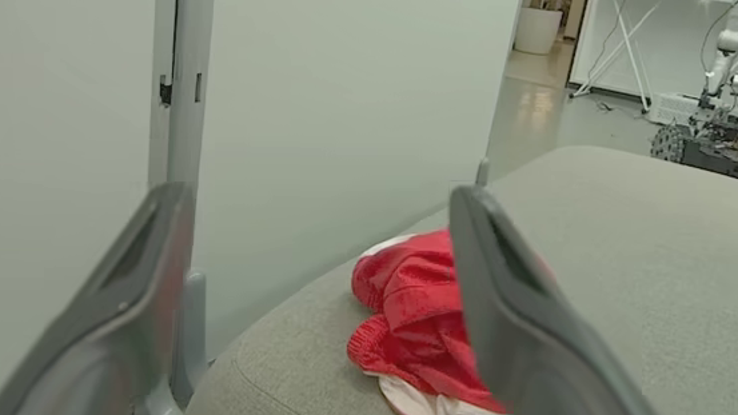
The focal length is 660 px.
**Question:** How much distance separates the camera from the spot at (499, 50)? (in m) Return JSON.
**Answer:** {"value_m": 1.465}

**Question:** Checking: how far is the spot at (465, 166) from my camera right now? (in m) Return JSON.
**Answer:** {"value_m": 1.508}

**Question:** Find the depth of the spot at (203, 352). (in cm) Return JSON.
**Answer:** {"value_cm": 87.0}

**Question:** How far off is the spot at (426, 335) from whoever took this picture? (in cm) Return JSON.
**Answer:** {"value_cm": 46.6}

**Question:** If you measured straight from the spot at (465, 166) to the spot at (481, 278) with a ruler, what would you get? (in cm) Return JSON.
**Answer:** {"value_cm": 143.5}

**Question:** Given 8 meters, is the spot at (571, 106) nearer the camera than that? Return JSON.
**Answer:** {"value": true}

